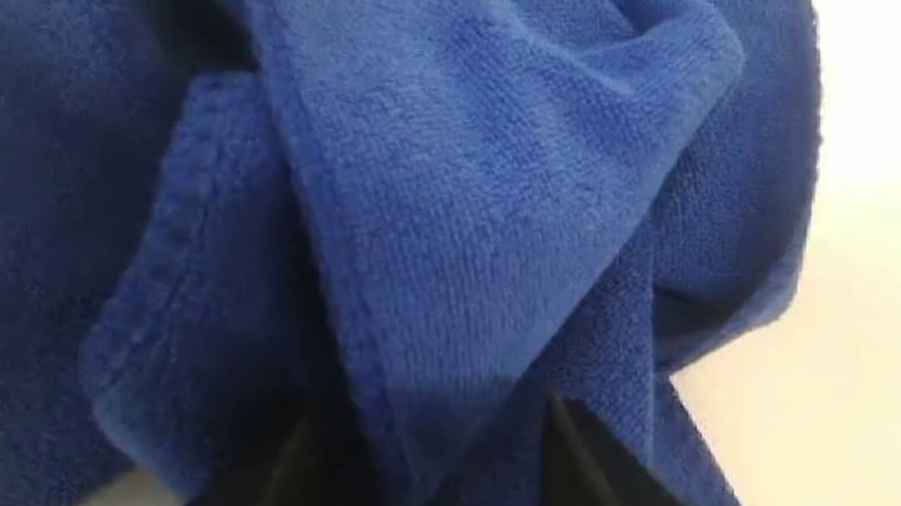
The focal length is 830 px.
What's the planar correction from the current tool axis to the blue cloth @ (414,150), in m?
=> left by 0.002 m and up by 0.044 m
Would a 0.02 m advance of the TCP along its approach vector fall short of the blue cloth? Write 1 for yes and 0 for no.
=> 0
